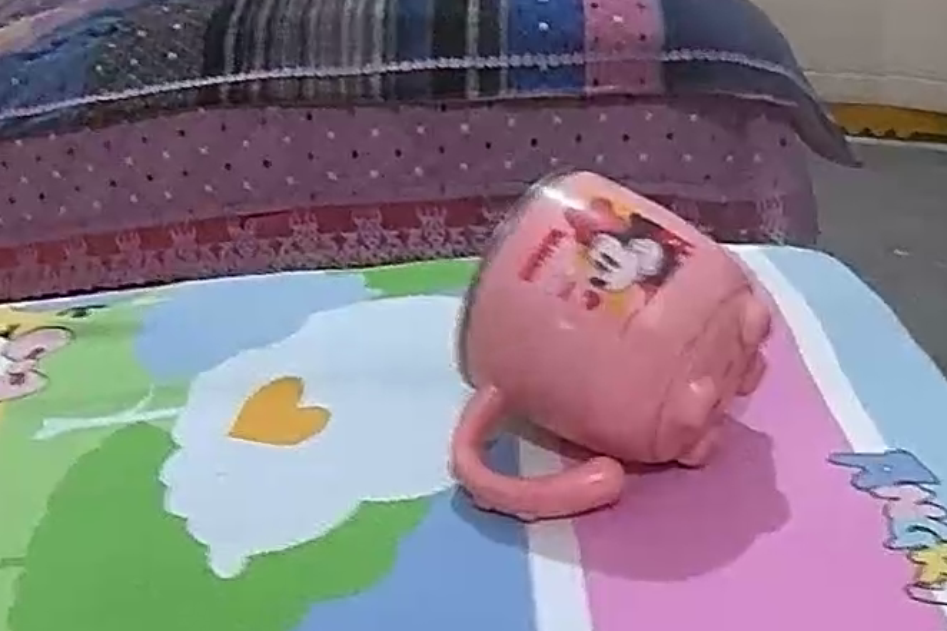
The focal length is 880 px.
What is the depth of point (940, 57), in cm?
214.6
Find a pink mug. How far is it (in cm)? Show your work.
Pixel: (618, 359)
Opposite edges: (521, 518), (673, 213)
Size in the image = √((673 - 521)² + (518 - 213)²) = 341 px
Actual size ≈ 9.7 cm
Distance from the camera = focal length · actual size / size in the image = 880 · 9.7 / 341 = 25.0 cm
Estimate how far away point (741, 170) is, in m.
0.937
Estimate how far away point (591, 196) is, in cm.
24.4
